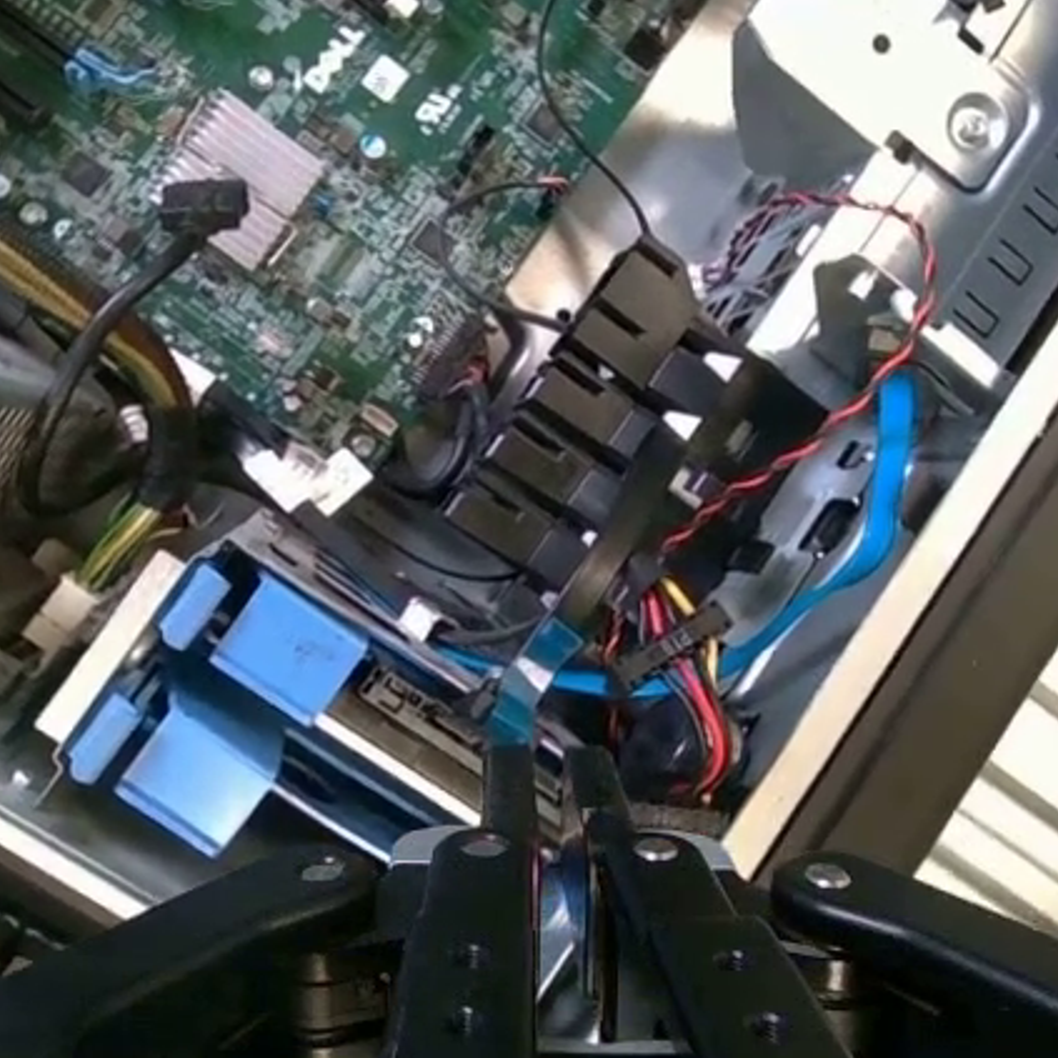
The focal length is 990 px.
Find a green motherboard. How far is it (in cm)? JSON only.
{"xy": [276, 41], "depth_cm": 33.6}
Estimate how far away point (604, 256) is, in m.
0.37
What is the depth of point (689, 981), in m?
0.08
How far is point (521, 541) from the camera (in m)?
0.28
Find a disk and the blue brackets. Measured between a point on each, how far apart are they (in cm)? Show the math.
Disk: pixel (393, 736), depth ~ 21.4 cm
Blue brackets: pixel (243, 674), depth ~ 20.3 cm
Difference in the image plane ~ 3.4 cm
Depth difference = 21.4 - 20.3 = 1.1 cm
Total distance = sqrt(difference in the image plane**2 + depth difference**2) = sqrt(3.4**2 + 1.1**2) = 3.6 cm
